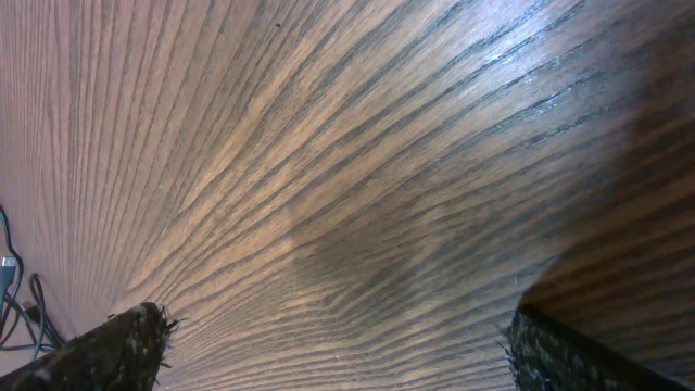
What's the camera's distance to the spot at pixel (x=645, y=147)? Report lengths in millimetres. about 68 mm
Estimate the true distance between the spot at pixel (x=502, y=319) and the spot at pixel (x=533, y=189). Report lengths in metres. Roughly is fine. about 0.04 m
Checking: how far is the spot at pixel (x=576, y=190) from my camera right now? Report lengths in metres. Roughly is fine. about 0.08 m
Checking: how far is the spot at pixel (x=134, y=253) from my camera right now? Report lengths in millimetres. about 235 mm
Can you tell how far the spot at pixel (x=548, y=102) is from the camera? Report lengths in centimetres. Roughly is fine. about 7 cm
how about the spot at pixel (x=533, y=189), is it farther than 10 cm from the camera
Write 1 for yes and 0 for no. 0
